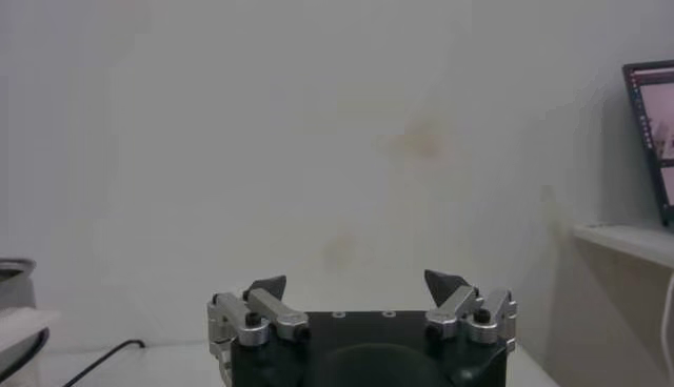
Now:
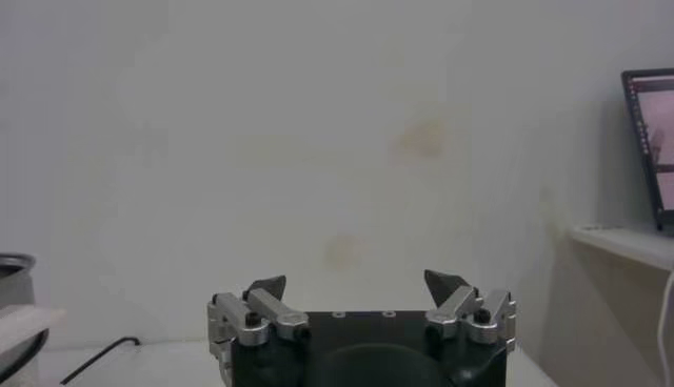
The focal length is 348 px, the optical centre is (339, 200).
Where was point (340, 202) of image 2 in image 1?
[339, 203]
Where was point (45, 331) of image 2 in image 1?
[46, 331]
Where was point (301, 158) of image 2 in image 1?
[299, 160]
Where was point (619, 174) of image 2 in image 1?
[623, 170]
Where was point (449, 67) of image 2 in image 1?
[445, 67]
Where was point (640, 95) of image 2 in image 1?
[643, 88]
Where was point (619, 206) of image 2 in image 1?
[624, 203]
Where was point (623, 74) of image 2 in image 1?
[624, 67]
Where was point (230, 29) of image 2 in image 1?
[226, 35]
